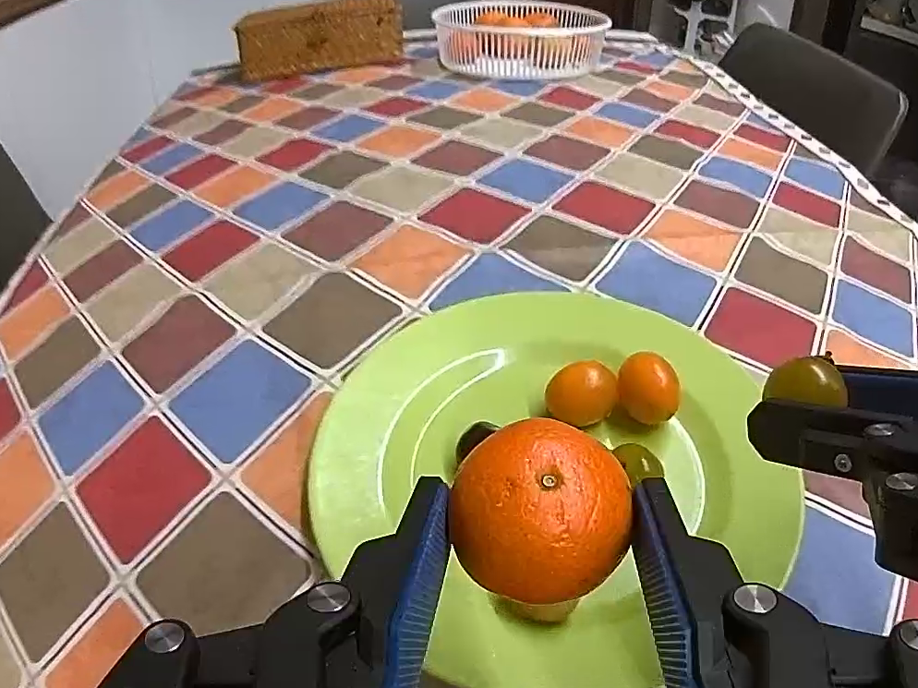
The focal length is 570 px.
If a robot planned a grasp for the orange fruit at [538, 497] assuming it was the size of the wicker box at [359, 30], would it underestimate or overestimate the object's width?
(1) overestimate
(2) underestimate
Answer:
1
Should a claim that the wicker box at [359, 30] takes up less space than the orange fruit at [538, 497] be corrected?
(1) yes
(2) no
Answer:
1
